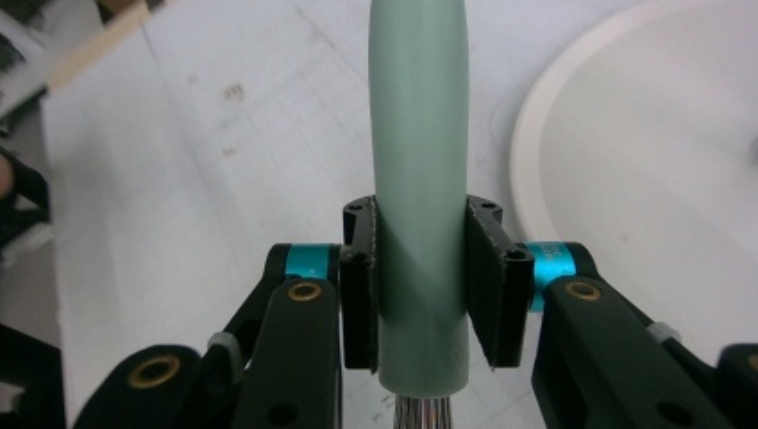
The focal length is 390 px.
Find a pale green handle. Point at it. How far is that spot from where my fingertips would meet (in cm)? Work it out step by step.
Where the fingertips would meet: pixel (409, 236), depth ≈ 11.2 cm
Pale green handle: pixel (417, 40), depth ≈ 7.4 cm
Ahead = object depth - fingertip depth = 7.4 - 11.2 = -3.8 cm
Right of the fingertips ≈ -0.2 cm
Down from the fingertips ≈ -4.0 cm
Distance = sqrt(ahead^2 + right^2 + down^2) = sqrt((-3.8)^2 + (-0.2)^2 + (-4.0)^2) = 5.5 cm
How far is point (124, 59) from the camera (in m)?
0.362
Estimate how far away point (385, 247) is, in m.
0.083
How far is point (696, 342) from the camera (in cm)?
13.4
